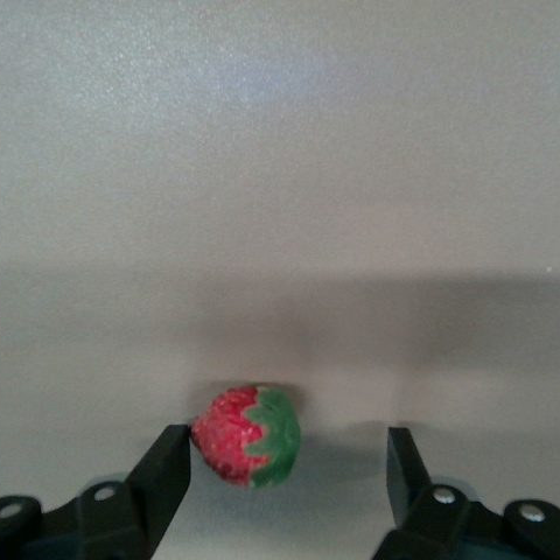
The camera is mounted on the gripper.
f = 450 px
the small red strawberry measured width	3.4 cm
